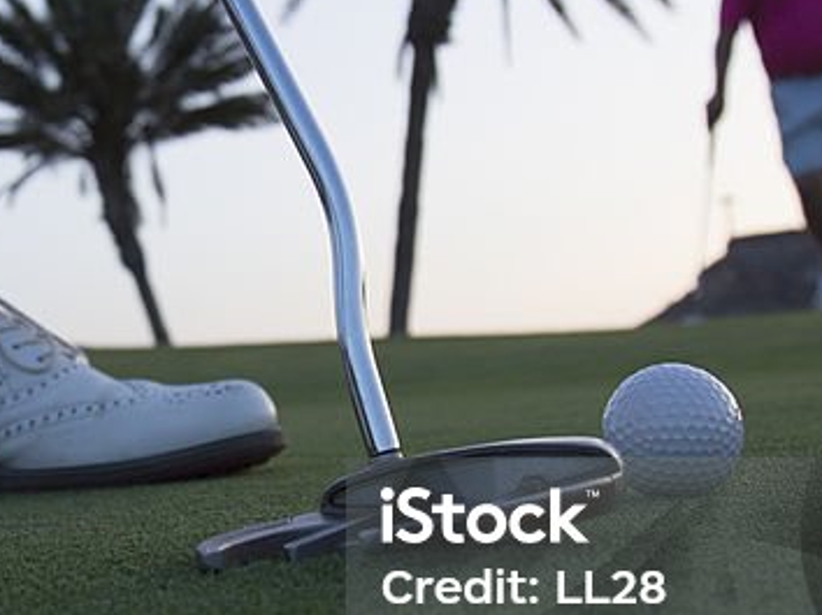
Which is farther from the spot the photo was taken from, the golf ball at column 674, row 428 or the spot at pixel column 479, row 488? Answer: golf ball at column 674, row 428
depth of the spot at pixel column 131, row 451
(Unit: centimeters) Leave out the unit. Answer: 105.7
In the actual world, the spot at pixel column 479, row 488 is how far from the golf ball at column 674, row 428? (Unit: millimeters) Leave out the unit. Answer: 148
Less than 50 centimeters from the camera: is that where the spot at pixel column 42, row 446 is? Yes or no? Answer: No
